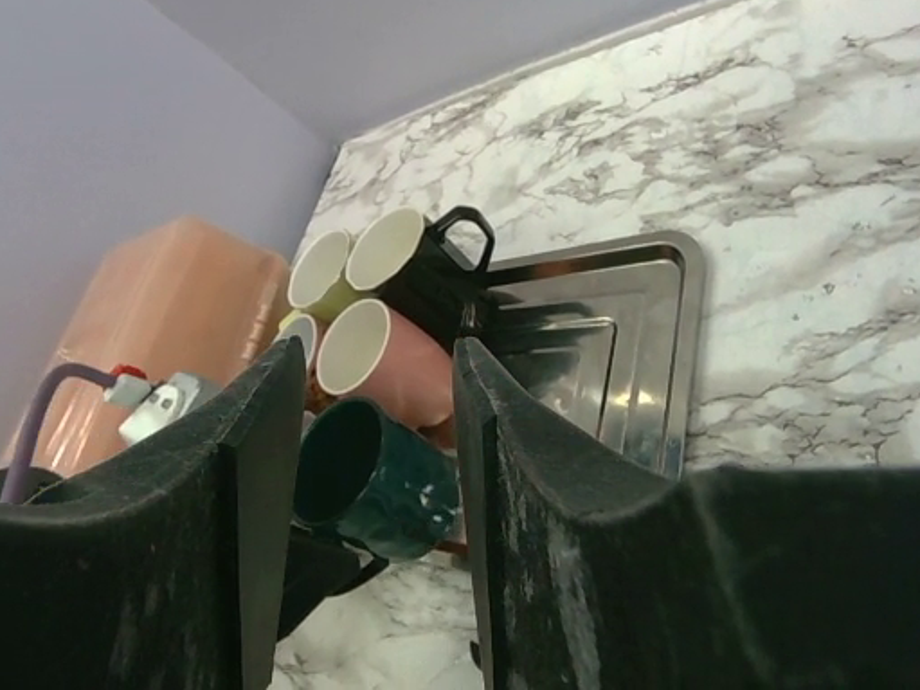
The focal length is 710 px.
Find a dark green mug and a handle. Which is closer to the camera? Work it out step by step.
Dark green mug: at (375, 487), depth ≈ 45.6 cm
Handle: at (463, 213), depth ≈ 55.4 cm
Depths: 45.6 < 55.4
Closer: dark green mug
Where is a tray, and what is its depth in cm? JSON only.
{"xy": [596, 330], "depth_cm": 52.9}
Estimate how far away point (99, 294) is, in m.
0.706
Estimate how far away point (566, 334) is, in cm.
54.8
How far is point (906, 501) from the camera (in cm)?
3.3
